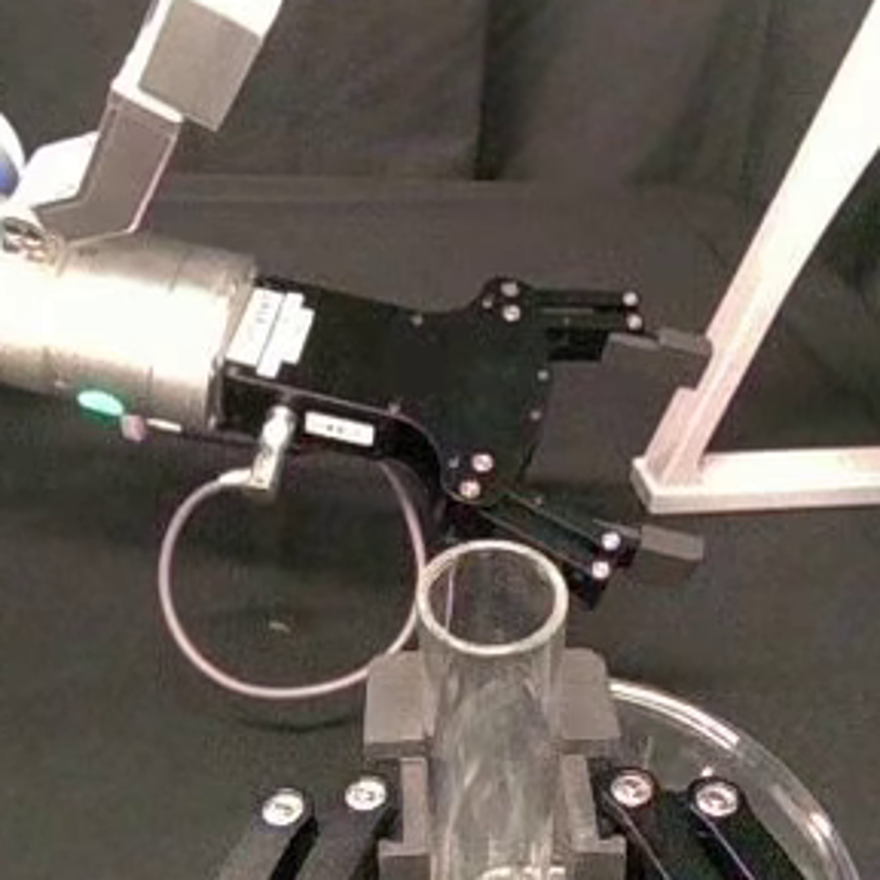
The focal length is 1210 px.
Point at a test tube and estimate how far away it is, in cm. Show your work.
Position in the image: (490, 594)
Opposite edges: (432, 737), (554, 737)
Size in pixels = 554 − 432 = 122 px
Actual size ≈ 1.4 cm
Distance from the camera = focal length × actual size ÷ size in pixels = 1210 × 1.4 ÷ 122 = 13.9 cm
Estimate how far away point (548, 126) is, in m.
0.820
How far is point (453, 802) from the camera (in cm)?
13.9
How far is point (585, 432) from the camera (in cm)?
56.2
